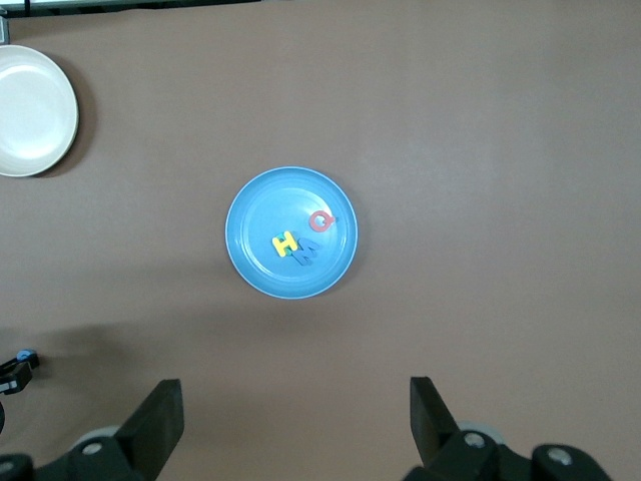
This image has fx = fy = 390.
Q: Tell me the distance from the camera to pixel 212,21.
A: 23.2 inches
Q: Tell me the distance from the camera to pixel 337,30.
A: 22.8 inches
Q: Tell me the distance from the camera to pixel 29,361.
A: 24.5 inches
